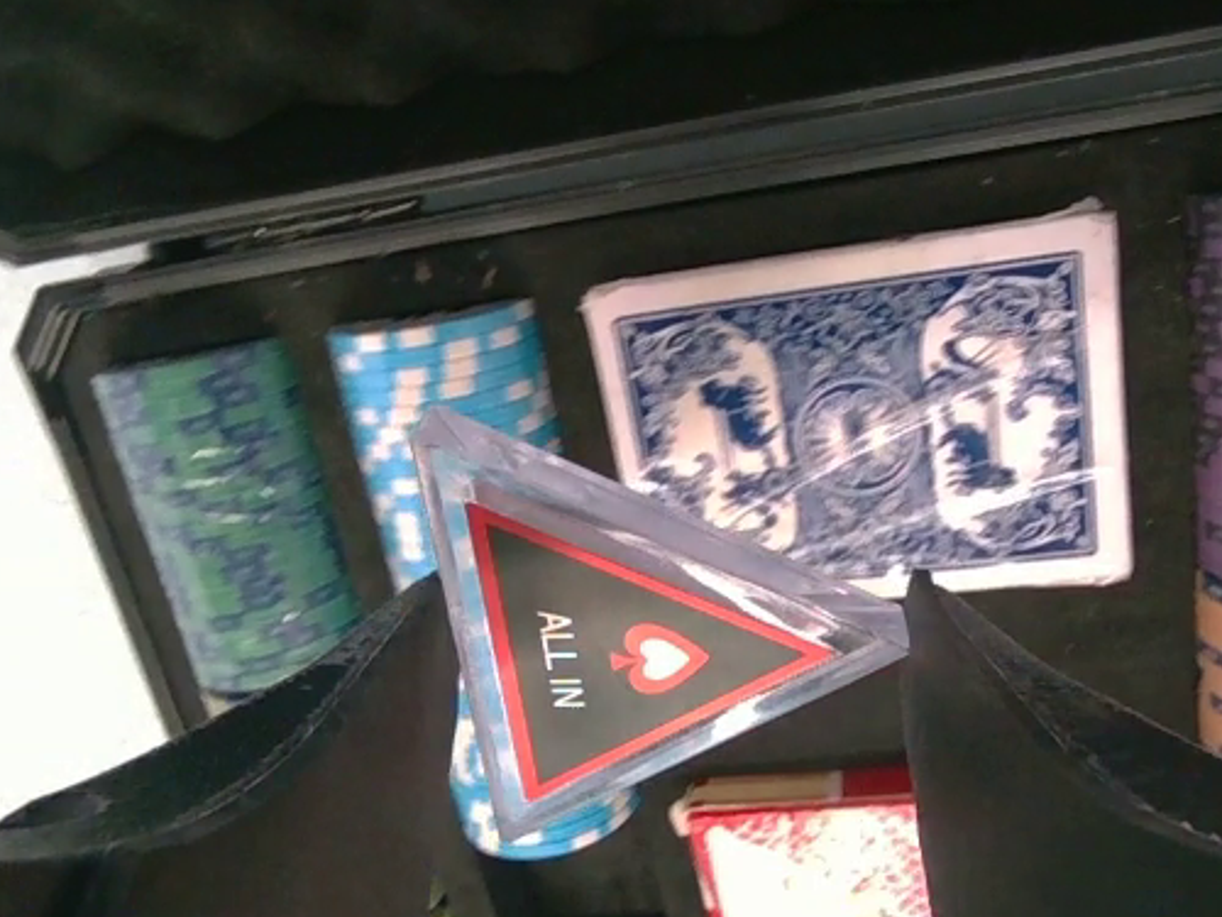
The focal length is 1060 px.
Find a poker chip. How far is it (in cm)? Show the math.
Pixel: (206, 424)
Edges: (148, 543), (322, 485)
Size in pixels = sqrt((322 - 148)^2 + (543 - 485)^2) = 183 px
True size: about 3.5 cm
Depth = focal length * true size / size in pixels = 1060 * 3.5 / 183 = 20.3 cm
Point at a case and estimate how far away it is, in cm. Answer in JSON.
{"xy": [832, 69], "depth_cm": 17.1}
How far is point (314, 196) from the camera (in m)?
0.188
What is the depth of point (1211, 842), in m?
0.061
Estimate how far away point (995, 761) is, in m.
0.101
